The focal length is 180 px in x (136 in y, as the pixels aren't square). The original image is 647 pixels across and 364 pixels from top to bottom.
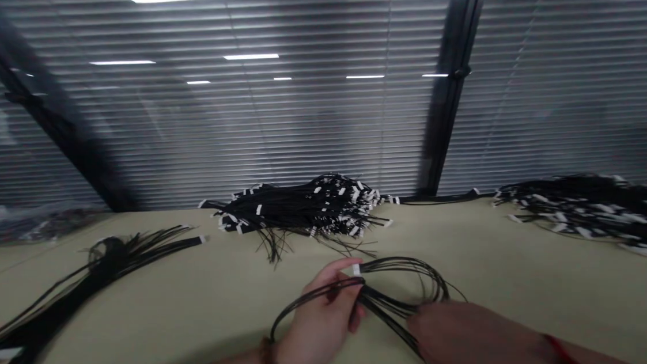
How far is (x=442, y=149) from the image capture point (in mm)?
533

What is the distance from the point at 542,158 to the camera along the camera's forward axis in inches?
22.48

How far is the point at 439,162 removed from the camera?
0.560 metres

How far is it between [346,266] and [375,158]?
465 mm

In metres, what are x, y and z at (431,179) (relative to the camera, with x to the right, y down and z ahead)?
(0.363, -0.012, 0.599)

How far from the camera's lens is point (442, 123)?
20.09 inches

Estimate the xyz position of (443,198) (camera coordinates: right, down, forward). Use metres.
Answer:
(0.396, 0.074, 0.587)

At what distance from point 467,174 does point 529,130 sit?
237 mm

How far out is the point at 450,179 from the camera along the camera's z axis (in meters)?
0.608

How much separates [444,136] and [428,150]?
74 millimetres

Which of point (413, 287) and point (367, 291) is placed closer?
point (367, 291)

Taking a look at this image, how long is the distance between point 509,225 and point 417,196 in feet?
0.799

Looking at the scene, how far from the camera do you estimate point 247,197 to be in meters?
0.529

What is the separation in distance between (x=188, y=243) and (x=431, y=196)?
709 mm

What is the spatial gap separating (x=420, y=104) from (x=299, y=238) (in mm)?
687

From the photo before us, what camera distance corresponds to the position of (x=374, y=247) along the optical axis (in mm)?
372

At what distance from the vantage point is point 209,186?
0.623m

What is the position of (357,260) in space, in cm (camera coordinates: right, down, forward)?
(4.6, 14.0, 24.2)

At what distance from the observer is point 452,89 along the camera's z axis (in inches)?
18.14
